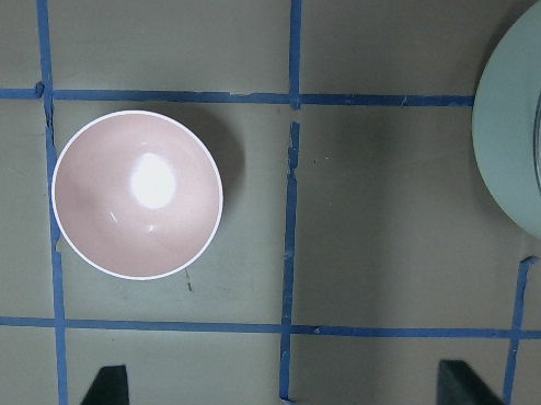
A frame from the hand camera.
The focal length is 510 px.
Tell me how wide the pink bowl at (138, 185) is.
15.2 cm
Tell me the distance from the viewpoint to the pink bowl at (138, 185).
51.2 cm
